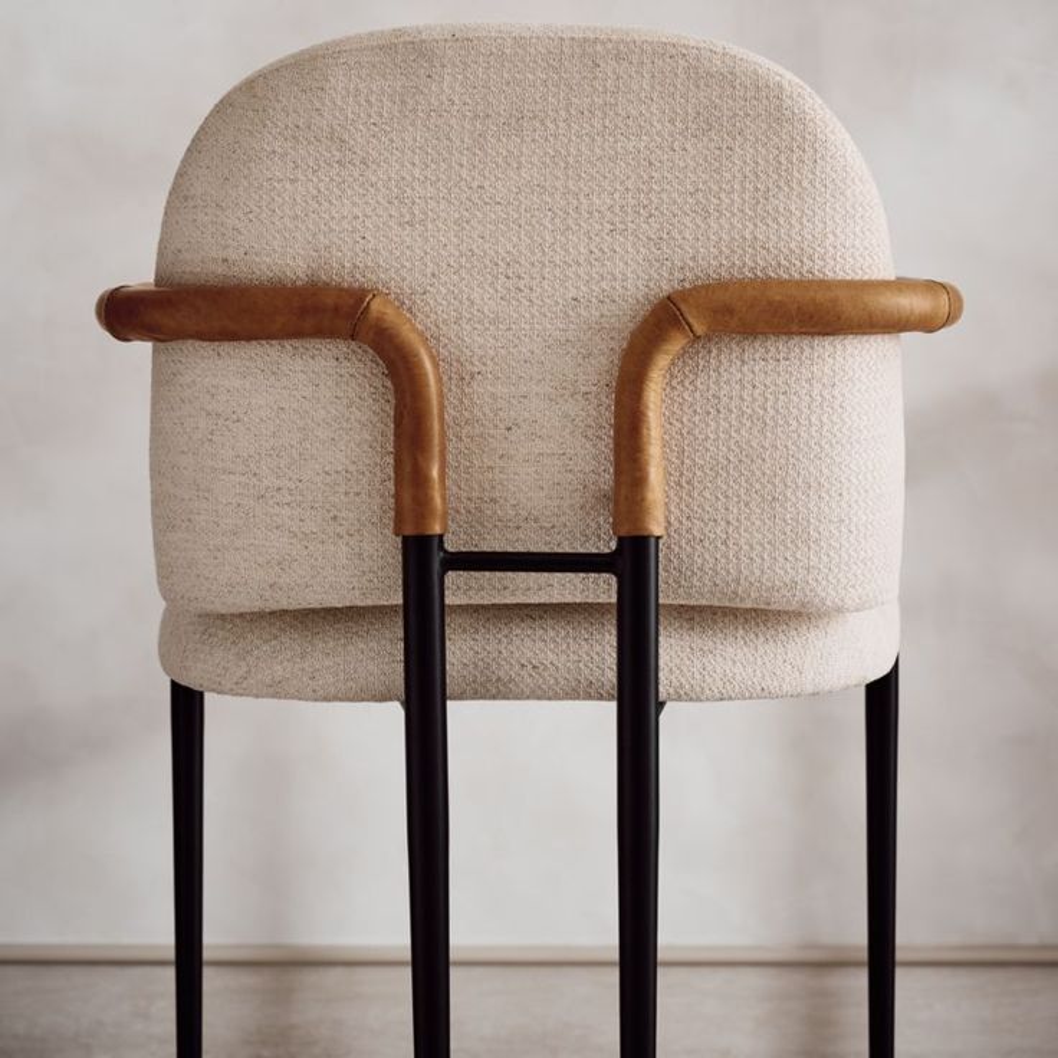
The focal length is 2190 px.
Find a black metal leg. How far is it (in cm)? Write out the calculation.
Location: (883, 857)
Endpoints: (880, 1055), (894, 661)
Size in pixels = √((894 - 880)² + (1055 - 661)²) = 394 px
Real size ≈ 31.0 cm
Distance from the camera = focal length × real size / size in pixels = 2190 × 31.0 / 394 = 172.3 cm
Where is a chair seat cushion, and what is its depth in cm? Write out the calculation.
Location: (529, 650)
Endpoints: (161, 656), (891, 650)
Size in pixels = √((891 - 161)² + (656 - 650)²) = 730 px
Real size ≈ 45.9 cm
Distance from the camera = focal length × real size / size in pixels = 2190 × 45.9 / 730 = 137.7 cm
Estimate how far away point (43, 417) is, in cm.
206.7
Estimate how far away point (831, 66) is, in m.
2.008
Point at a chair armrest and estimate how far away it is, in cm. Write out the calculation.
Location: (741, 319)
Endpoints: (614, 434), (950, 285)
Size in pixels = √((950 - 614)² + (434 - 285)²) = 368 px
Real size ≈ 21.5 cm
Distance from the camera = focal length × real size / size in pixels = 2190 × 21.5 / 368 = 127.9 cm
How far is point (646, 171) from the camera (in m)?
1.289
